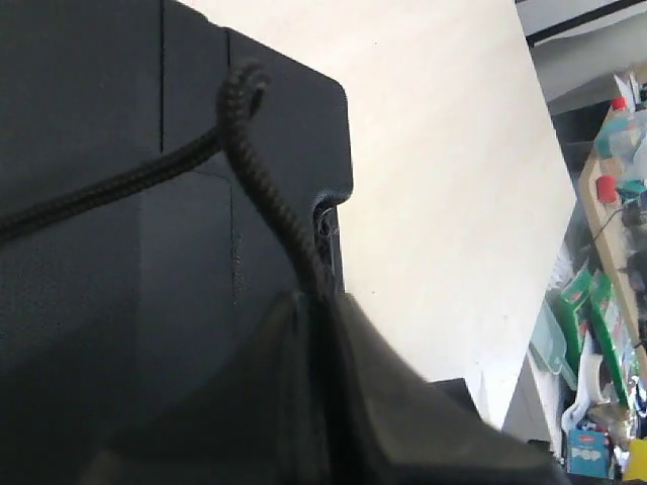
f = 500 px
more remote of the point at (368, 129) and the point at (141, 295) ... the point at (368, 129)
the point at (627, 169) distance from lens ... 124.6 centimeters
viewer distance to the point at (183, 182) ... 21.5 centimeters
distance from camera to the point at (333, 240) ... 31.3 centimeters
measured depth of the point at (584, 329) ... 114.7 centimeters
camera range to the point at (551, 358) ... 105.5 centimeters
